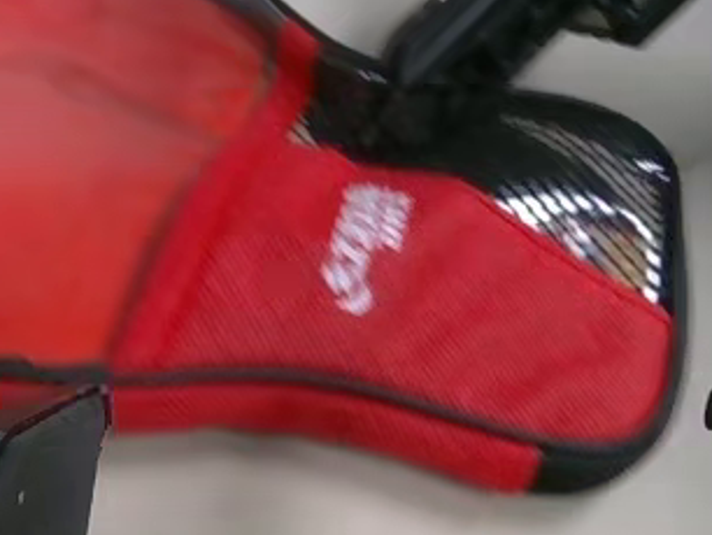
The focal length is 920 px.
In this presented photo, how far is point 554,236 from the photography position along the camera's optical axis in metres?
0.24

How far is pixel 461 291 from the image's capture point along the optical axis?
0.22 m

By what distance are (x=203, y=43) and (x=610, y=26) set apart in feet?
0.36

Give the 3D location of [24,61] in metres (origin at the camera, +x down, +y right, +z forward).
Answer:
(-0.052, -0.084, 0.235)

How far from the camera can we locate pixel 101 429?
10.3 centimetres

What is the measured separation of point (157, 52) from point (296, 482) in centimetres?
12.2

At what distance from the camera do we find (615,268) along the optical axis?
239 millimetres

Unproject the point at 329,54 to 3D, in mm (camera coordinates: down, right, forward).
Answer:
(-57, -7, 253)

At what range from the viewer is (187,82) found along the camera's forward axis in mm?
247

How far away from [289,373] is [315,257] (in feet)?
0.10

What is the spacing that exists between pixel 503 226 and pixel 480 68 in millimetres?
46

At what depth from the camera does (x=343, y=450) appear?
21.7 centimetres

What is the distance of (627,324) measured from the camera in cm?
22.9

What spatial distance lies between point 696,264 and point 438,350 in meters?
0.12

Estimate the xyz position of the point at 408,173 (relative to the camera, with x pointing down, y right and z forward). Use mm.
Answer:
(-24, 13, 241)

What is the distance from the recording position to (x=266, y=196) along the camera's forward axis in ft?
0.74

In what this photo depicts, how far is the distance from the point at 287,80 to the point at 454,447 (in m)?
0.11

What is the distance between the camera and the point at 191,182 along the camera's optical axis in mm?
223
